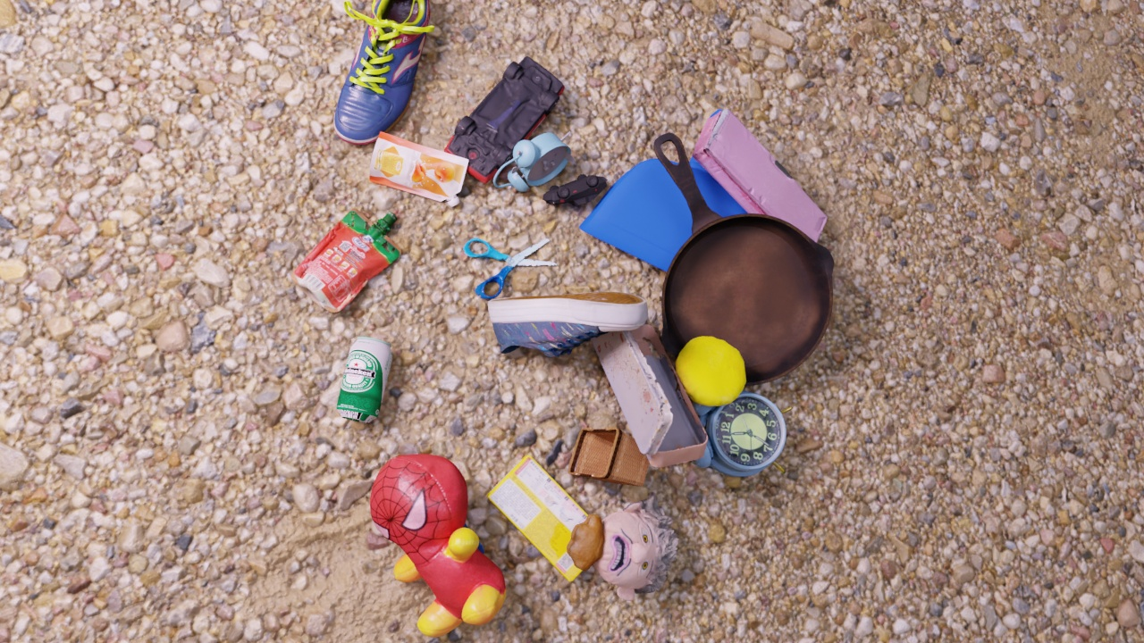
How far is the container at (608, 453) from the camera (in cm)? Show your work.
Edge pixels: (569, 462), (648, 462)
Actual size across the line of sight ≈ 10.0 cm
Size in the image = 648 - 569 = 79 px
Focal length ≈ 820 px
Depth = focal length · actual size / size in the image = 820 · 10.0 / 79 = 103.8 cm
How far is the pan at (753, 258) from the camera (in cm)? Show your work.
Edge pixels: (672, 133), (672, 356)
Actual size across the line of sight ≈ 29.6 cm
Size in the image = 356 - 133 = 223 px
Depth = focal length · actual size / size in the image = 820 · 29.6 / 223 = 108.8 cm
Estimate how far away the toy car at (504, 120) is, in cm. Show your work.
Edge pixels: (554, 76), (468, 172)
Actual size across the line of sight ≈ 17.6 cm
Size in the image = √((554 - 468)² + (172 - 76)²) = 129 px
Depth = focal length · actual size / size in the image = 820 · 17.6 / 129 = 111.9 cm
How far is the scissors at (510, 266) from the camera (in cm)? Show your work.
Edge pixels: (465, 243), (547, 242)
Actual size across the line of sight ≈ 11.1 cm
Size in the image = √((547 - 465)² + (243 - 242)²) = 82 px
Depth = focal length · actual size / size in the image = 820 · 11.1 / 82 = 111.0 cm
